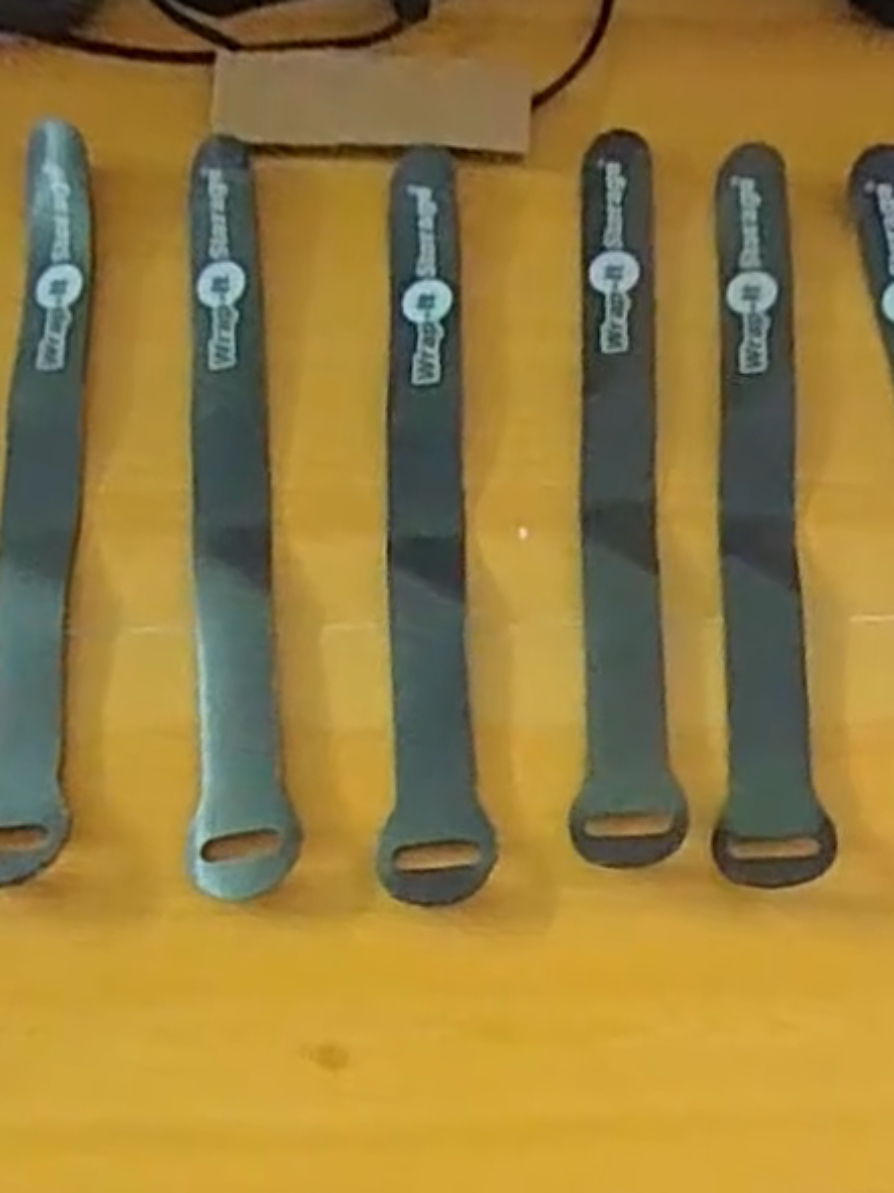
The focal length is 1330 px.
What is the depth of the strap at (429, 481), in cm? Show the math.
Edge pixels: (438, 150), (438, 906)
Real size ≈ 18.7 cm
Size in the image = 906 − 150 = 756 px
Distance = focal length × real size / size in the image = 1330 × 18.7 / 756 = 32.9 cm
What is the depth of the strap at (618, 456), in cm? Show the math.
Edge pixels: (628, 133), (628, 870)
Real size ≈ 18.4 cm
Size in the image = 870 − 133 = 737 px
Distance = focal length × real size / size in the image = 1330 × 18.4 / 737 = 33.2 cm
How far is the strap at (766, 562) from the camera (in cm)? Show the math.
Edge pixels: (775, 151), (775, 886)
Real size ≈ 18.3 cm
Size in the image = 886 − 151 = 735 px
Distance = focal length × real size / size in the image = 1330 × 18.3 / 735 = 33.1 cm
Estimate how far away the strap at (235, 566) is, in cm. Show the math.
Edge pixels: (244, 145), (244, 901)
Real size ≈ 18.7 cm
Size in the image = 901 − 145 = 756 px
Distance = focal length × real size / size in the image = 1330 × 18.7 / 756 = 32.9 cm
